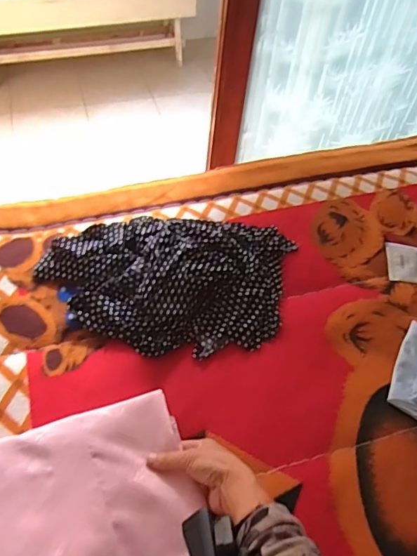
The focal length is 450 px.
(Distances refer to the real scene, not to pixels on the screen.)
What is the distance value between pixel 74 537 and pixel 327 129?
3.502 feet

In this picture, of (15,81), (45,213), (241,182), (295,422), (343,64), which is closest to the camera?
(295,422)

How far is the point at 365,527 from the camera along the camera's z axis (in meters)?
0.528

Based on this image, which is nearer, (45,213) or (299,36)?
(45,213)

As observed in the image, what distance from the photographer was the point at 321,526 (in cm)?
52.2

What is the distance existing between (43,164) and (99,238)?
1.247 metres

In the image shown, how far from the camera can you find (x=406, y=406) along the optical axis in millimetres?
612

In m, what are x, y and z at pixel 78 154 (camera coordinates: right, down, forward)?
(-0.545, -0.515, 1.815)

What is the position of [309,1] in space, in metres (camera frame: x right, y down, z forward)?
(0.207, -0.570, 0.891)

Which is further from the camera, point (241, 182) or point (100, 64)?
point (100, 64)

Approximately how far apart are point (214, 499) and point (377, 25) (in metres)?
1.009

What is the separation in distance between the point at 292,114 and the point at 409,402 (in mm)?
766

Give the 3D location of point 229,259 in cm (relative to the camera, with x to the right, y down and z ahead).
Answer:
(3.3, -2.9, 68.4)

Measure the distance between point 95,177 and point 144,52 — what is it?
2.217 feet

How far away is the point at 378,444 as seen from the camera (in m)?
0.589

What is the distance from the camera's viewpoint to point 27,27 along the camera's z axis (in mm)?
1807

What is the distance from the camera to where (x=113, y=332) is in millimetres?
634

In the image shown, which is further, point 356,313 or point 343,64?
point 343,64

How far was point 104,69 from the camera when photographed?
6.564 ft

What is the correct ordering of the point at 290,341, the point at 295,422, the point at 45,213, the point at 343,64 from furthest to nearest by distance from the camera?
the point at 343,64 → the point at 45,213 → the point at 290,341 → the point at 295,422

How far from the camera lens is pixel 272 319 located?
0.664 m

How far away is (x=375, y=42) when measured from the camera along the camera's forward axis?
101.2 centimetres

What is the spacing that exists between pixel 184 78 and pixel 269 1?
1.291 meters
